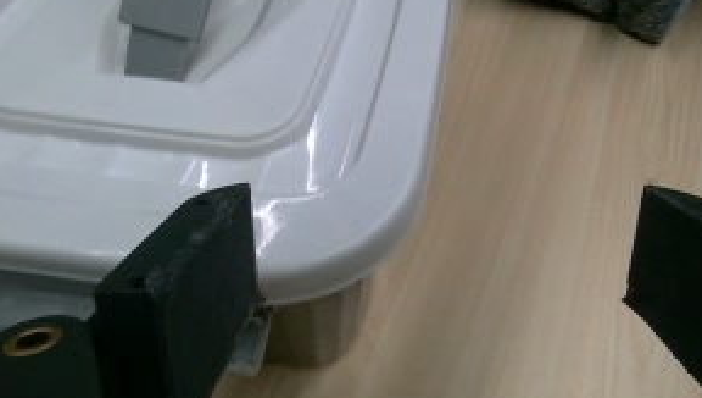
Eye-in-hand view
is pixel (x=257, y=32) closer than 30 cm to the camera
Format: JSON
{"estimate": true}
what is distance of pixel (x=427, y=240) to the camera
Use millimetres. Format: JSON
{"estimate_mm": 280}
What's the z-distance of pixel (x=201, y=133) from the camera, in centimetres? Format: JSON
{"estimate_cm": 14.7}
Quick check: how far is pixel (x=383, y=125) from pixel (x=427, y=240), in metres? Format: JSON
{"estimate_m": 0.144}
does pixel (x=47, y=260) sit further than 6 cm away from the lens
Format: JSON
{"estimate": true}
